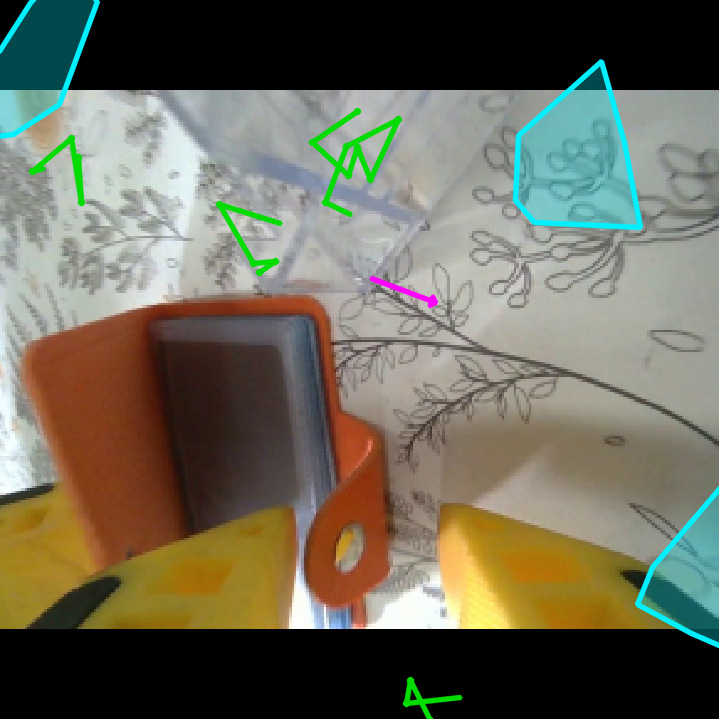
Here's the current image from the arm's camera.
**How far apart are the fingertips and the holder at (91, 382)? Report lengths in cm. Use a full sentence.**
From the end effector fingertips to the holder at (91, 382) it is 7.9 centimetres.

